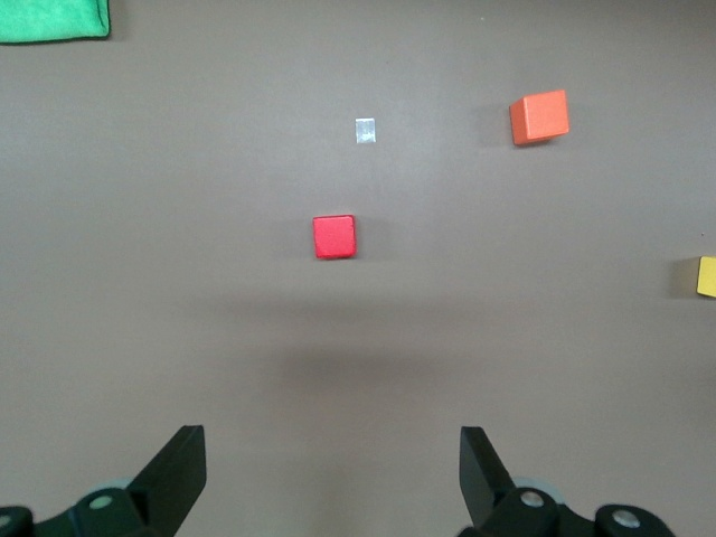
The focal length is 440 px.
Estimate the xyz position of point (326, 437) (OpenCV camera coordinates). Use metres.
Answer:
(-0.050, 0.233, 0.613)

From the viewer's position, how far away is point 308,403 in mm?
605

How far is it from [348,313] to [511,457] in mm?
313

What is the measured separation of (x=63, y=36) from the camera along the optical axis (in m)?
0.525

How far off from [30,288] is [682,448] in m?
0.935

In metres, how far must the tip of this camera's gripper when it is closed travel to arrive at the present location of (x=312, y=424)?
0.474

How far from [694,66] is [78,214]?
80.7 cm

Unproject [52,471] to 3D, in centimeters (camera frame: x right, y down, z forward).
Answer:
(-44.9, 28.8, 62.4)

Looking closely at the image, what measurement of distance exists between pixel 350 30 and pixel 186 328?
44.1 centimetres

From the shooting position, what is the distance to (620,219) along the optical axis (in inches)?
22.21

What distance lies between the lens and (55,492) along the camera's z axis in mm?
629

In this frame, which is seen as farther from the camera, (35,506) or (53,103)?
(35,506)

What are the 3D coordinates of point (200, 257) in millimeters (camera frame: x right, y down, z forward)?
(-214, -21, 575)

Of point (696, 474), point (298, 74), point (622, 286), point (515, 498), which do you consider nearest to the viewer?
point (515, 498)

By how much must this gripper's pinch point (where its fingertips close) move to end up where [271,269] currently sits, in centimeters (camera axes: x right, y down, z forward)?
(-10.9, -6.8, 41.3)

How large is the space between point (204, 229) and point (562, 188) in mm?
470

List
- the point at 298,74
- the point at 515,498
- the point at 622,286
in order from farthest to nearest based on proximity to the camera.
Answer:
the point at 622,286 > the point at 298,74 > the point at 515,498

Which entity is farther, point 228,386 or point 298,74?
point 228,386

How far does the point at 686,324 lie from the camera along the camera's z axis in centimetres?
58.5

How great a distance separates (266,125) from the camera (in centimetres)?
54.9

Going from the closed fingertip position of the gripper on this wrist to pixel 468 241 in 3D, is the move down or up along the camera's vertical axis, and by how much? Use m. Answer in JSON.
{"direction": "up", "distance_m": 0.105}

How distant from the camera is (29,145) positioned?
1.818 feet

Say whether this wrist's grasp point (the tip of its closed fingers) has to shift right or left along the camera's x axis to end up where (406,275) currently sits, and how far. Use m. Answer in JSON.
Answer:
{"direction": "right", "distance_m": 0.070}

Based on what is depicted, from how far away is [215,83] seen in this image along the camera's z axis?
54.1cm

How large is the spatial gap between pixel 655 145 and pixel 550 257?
0.191 metres

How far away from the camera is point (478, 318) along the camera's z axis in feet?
1.919
